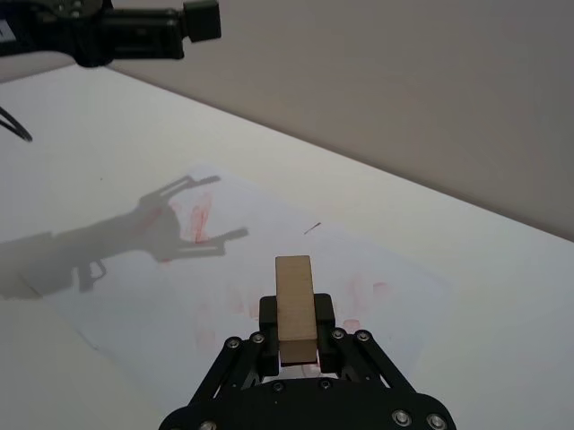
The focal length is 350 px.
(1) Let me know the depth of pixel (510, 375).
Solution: Approximately 9.4 in.
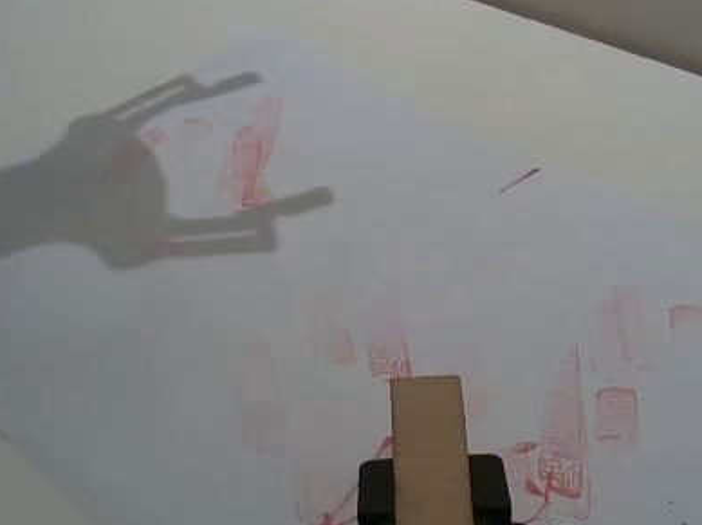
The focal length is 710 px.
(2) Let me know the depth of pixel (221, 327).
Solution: Approximately 9.2 in.
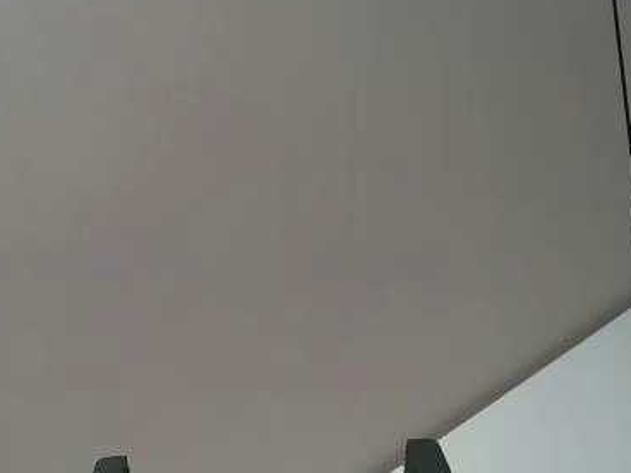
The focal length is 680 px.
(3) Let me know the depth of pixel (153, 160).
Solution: Approximately 12.6 in.
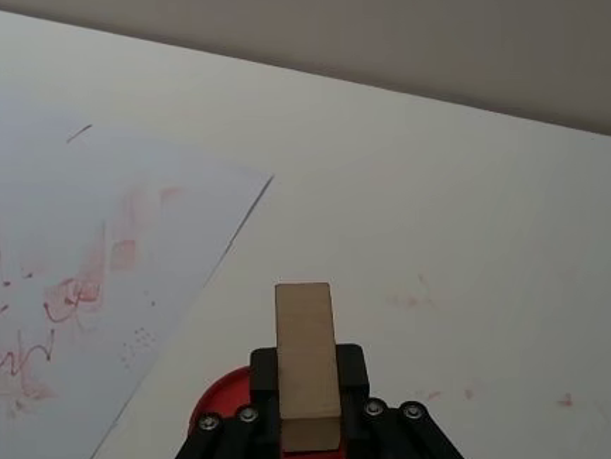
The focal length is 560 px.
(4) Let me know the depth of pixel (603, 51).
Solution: Approximately 14.6 in.
